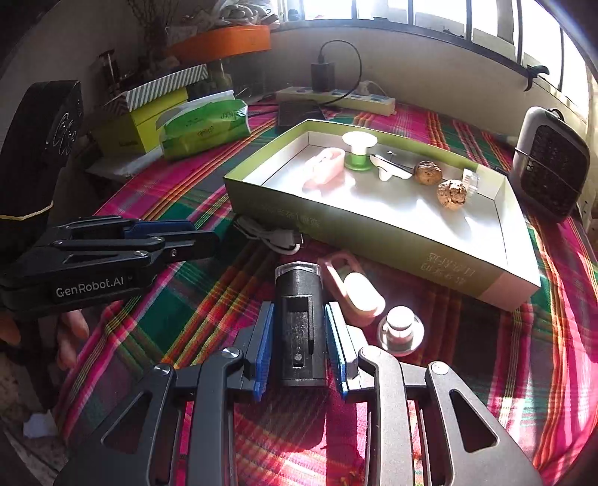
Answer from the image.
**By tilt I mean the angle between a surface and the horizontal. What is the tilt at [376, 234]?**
90 deg

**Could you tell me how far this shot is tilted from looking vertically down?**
41 deg

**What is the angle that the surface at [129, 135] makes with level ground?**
89 deg

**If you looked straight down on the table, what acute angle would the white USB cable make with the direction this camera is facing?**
60 deg

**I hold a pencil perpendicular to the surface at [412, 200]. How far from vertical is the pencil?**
1 deg

